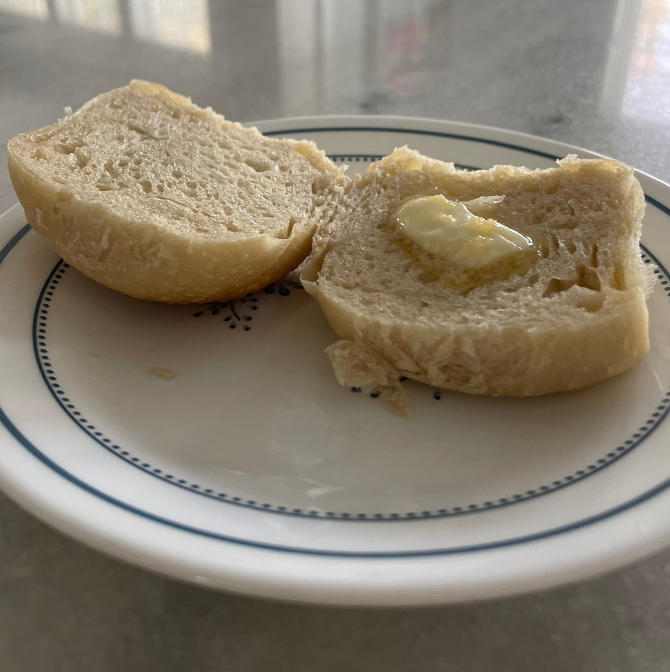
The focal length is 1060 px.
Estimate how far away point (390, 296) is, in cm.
22.3
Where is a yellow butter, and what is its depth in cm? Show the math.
Location: (458, 232)
Opposite edges: (396, 213), (531, 249)
Size in the image = √((531 − 396)² + (249 − 213)²) = 140 px
Physical size ≈ 3.0 cm
Distance from the camera = focal length × physical size / size in the image = 1060 × 3.0 / 140 = 22.7 cm
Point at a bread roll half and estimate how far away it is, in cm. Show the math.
Location: (490, 314)
Opposite edges: (312, 293), (643, 271)
Size in the image = √((643 − 312)² + (293 − 271)²) = 332 px
Physical size ≈ 6.9 cm
Distance from the camera = focal length × physical size / size in the image = 1060 × 6.9 / 332 = 22.0 cm
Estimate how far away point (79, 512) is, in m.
0.182
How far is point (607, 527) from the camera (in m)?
0.180
